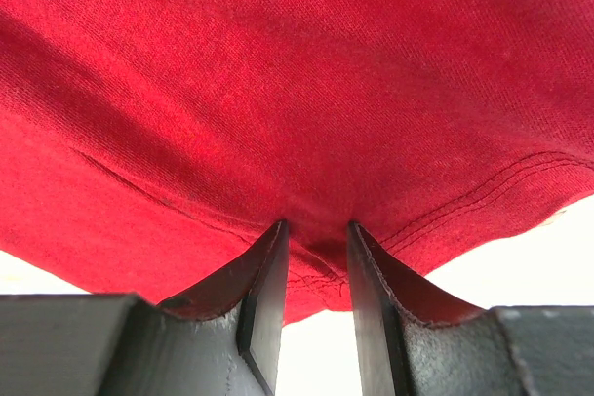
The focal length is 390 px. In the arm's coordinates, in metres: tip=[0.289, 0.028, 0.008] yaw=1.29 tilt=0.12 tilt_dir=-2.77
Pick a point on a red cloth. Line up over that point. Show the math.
Red cloth: at (200, 95)
Going straight down, the gripper lands at: (316, 230)
Offset right in the image ≈ -0.033 m
Offset up in the image ≈ 0.059 m
Image right, in the arm's axes = (cos(yaw), sin(yaw)) = (cos(1.29), sin(1.29)) = (0.277, 0.961)
Image up, in the arm's axes = (-sin(yaw), cos(yaw)) = (-0.961, 0.277)
Move = offset right · image right + offset up · image up = -0.033 · (0.277, 0.961) + 0.059 · (-0.961, 0.277) = (-0.066, -0.015) m
Target = tip + move = (0.289, 0.028) + (-0.066, -0.015) = (0.223, 0.013) m
Distance to move = √((-0.066)² + (-0.015)²) = 0.068 m
Lined up before the move (within 0.02 m)? 0.068 ≥ 0.02, so no
